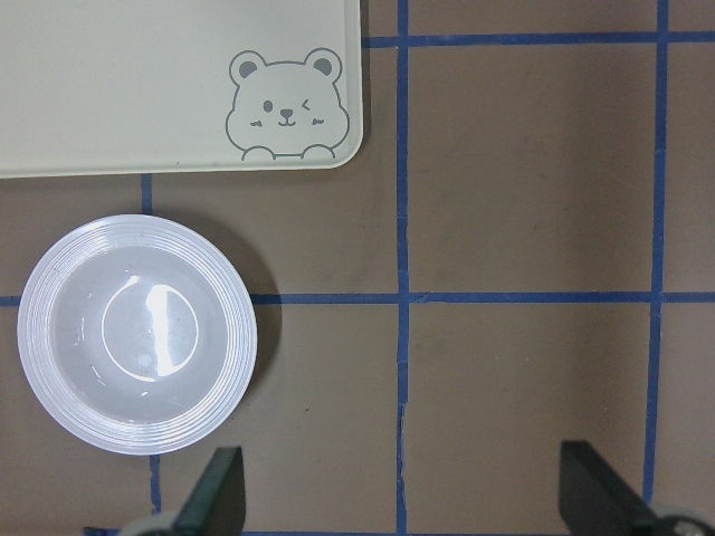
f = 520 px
the spot at pixel (506, 399) depth = 0.501 meters.
viewer distance to the spot at pixel (184, 101) = 0.487 meters.
farthest of the spot at pixel (207, 490) and the spot at pixel (393, 471) = The spot at pixel (393, 471).
depth of the spot at pixel (619, 185) = 0.483 meters.
range to the spot at pixel (326, 102) = 0.483 meters.
the spot at pixel (411, 174) depth value = 0.488 meters.
the spot at pixel (207, 490) to the spot at pixel (326, 102) straight line = 0.417 meters.
